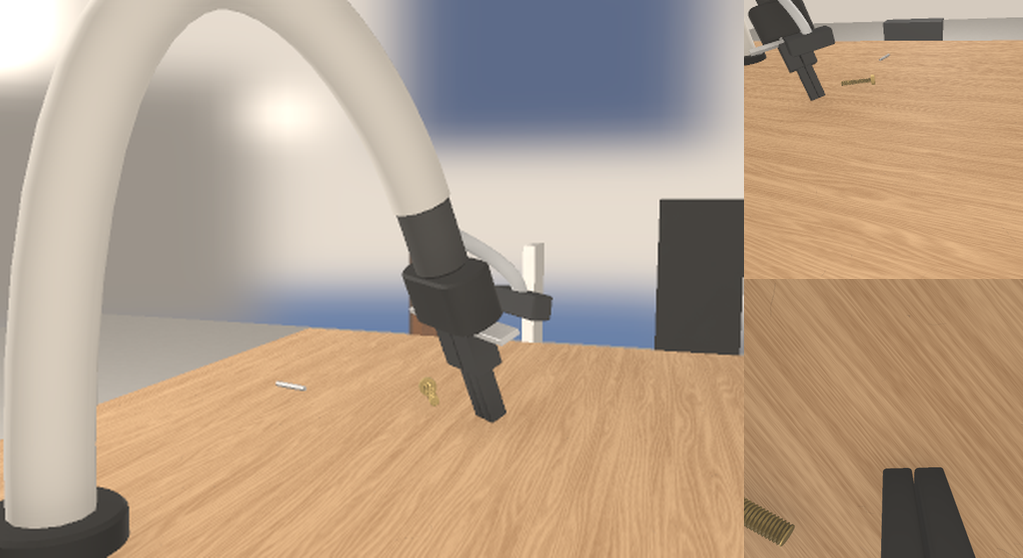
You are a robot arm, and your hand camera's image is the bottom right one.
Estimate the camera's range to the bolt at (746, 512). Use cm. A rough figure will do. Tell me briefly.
9 centimetres, roughly.

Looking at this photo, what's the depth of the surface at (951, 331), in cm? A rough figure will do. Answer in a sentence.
I'd estimate 9 centimetres.

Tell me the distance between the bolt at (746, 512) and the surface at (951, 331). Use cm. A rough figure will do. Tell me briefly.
About 13 centimetres apart.

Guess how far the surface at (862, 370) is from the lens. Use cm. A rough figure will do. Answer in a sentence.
The surface at (862, 370) sits about 10 centimetres away.

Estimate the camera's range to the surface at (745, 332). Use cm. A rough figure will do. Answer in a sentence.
It's 10 centimetres away.

